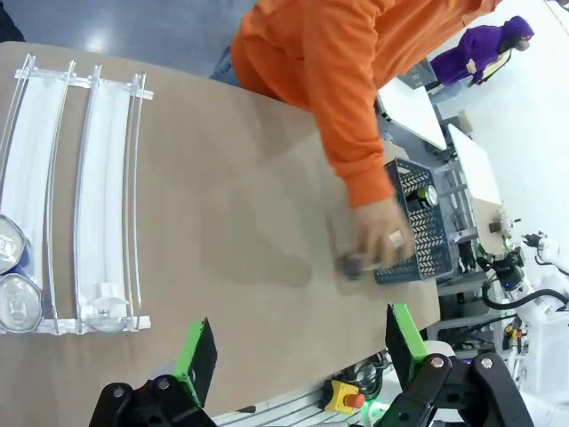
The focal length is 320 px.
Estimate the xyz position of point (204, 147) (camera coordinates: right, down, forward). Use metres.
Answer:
(-0.151, -0.146, 0.537)

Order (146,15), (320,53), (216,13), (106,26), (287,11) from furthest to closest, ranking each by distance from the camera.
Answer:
(216,13) → (146,15) → (106,26) → (287,11) → (320,53)

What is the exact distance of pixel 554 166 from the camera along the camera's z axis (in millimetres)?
2456

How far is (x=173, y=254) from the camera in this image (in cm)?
46.7

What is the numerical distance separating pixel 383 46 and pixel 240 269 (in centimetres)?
50.0

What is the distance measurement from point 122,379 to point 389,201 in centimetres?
49.3

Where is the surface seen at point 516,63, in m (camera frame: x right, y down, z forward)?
(2.513, -1.860, 2.613)

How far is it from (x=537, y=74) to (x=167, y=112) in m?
3.792

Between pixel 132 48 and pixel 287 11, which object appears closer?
pixel 287 11

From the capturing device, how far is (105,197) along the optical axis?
42.0cm

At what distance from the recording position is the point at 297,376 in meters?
0.532

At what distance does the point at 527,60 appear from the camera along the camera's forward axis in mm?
2507

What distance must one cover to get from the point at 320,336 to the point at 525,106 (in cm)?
355.0

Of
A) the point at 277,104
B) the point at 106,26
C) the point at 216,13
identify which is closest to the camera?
the point at 277,104

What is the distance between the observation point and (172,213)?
479mm

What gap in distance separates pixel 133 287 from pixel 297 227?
0.316 metres

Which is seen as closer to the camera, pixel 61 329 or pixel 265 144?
pixel 61 329

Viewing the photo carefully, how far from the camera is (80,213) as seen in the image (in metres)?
0.395

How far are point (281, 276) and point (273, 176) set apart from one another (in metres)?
0.189

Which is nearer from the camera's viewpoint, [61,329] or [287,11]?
[61,329]

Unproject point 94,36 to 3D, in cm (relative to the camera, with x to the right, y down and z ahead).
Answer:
(-96.1, -95.1, 116.1)

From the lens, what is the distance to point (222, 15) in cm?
161.8

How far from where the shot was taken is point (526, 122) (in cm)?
263.6
